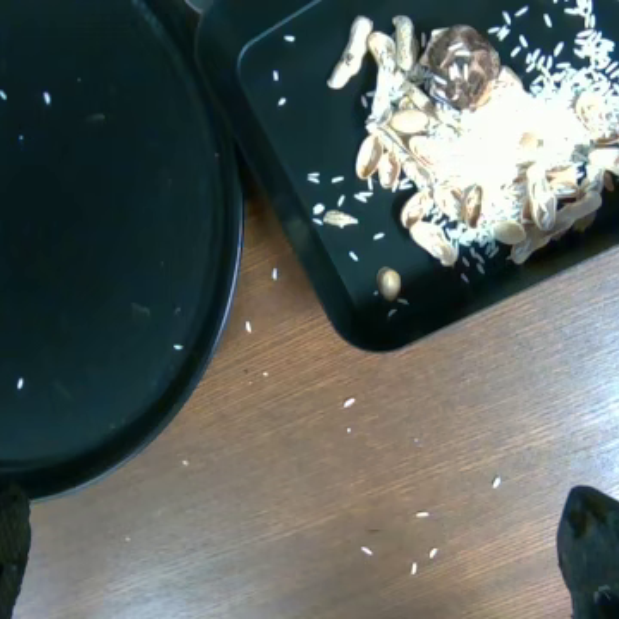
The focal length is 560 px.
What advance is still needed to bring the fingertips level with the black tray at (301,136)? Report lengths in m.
0.239 m along the approach axis.

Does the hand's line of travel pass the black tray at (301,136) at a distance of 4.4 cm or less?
yes

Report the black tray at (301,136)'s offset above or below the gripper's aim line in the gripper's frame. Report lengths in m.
The gripper should go 0.030 m up.

